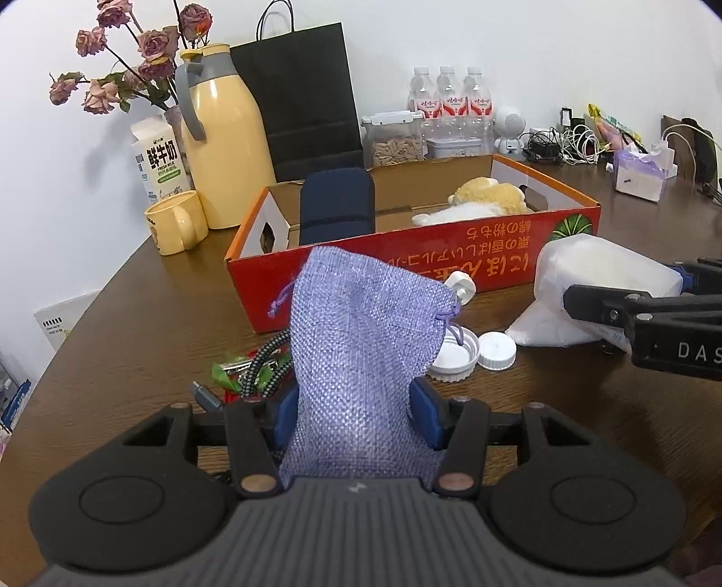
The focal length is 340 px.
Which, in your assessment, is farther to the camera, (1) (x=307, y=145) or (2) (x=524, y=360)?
(1) (x=307, y=145)

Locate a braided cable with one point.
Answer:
[253,368]

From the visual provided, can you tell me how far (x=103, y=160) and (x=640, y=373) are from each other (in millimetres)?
1025

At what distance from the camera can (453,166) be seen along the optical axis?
1.389 ft

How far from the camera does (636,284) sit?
5.37 inches

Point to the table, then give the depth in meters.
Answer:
[136,316], 0.331 meters

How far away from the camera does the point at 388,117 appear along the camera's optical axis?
0.544 metres

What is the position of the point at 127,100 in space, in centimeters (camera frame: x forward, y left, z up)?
(42.6, 42.4, 37.1)

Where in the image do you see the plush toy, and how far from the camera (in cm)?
[485, 199], 28.5 cm

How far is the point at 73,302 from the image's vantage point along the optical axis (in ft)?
2.592

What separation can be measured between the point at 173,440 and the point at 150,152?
0.603 metres

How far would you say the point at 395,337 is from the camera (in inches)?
6.48

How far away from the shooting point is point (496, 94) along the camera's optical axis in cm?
64.2

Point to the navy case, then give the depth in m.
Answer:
[337,206], 0.298 m

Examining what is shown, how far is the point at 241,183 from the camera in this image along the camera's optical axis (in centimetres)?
48.0

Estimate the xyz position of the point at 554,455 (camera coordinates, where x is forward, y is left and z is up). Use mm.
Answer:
(61, -44, -35)

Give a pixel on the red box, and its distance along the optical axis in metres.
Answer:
(497, 258), 0.254 metres

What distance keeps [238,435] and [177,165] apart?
2.028ft

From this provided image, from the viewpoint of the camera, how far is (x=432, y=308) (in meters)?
0.180

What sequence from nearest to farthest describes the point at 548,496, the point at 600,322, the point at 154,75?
the point at 548,496
the point at 600,322
the point at 154,75

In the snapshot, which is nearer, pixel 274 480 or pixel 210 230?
pixel 274 480

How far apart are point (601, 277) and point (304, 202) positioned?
25.7cm
